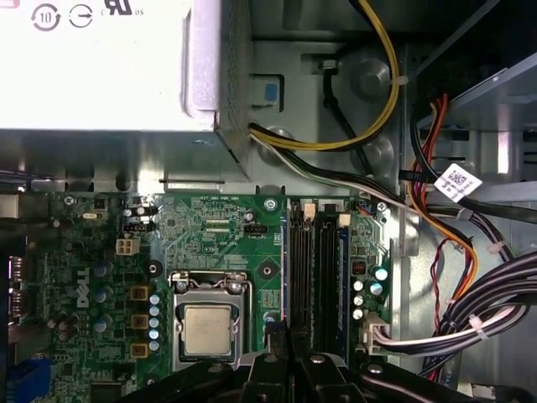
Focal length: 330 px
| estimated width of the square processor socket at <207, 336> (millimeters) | 30 |
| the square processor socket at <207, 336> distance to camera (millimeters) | 211 |
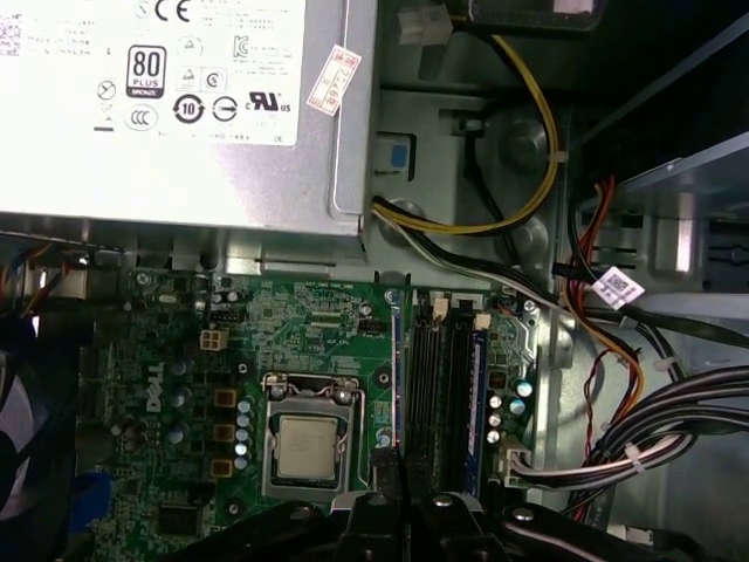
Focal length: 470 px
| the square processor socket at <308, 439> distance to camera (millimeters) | 238 |
